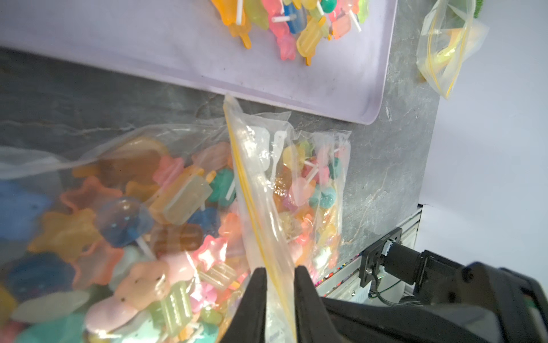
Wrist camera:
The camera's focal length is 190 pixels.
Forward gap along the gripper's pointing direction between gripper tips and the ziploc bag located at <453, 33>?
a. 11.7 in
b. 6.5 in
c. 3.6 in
a. 11.7 in
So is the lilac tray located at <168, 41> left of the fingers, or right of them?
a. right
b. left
b. left
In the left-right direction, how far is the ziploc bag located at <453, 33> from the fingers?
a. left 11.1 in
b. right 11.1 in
b. right 11.1 in
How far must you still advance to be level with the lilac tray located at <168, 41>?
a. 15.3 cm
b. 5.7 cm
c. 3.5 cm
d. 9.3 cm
b. 5.7 cm
